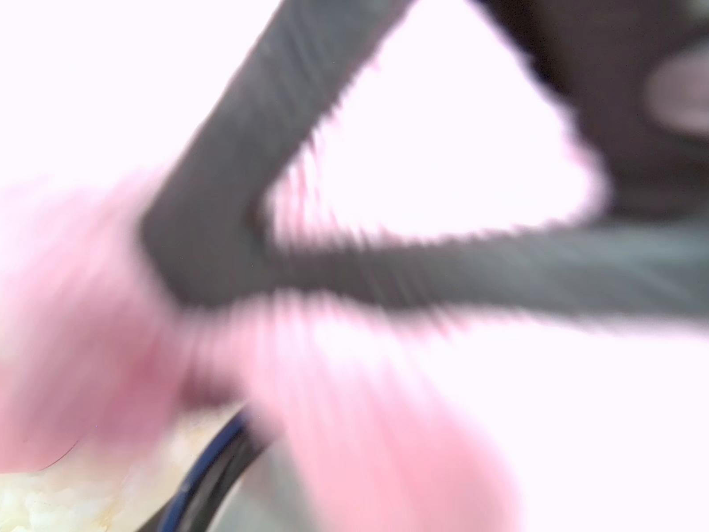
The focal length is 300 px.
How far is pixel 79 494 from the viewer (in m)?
0.232

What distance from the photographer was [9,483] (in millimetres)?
236

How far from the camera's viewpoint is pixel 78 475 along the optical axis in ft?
0.775

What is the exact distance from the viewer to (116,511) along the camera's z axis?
8.90 inches

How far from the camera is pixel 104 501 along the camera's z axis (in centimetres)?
22.9
